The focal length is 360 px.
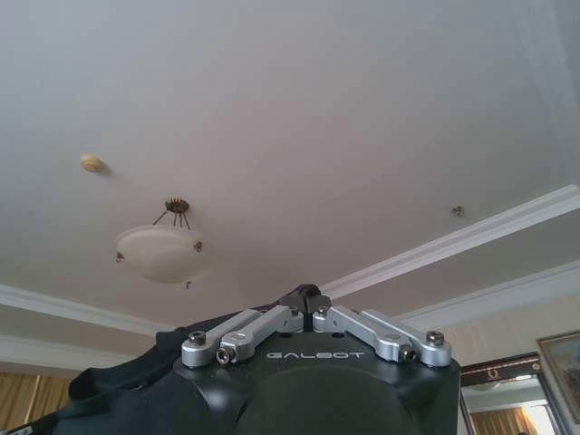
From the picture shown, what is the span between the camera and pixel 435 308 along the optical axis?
335.0 centimetres

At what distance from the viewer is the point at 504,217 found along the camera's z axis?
232.5 centimetres

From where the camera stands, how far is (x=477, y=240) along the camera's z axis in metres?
2.431

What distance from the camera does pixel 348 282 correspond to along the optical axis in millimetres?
3070

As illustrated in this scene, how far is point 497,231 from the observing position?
2.356 meters
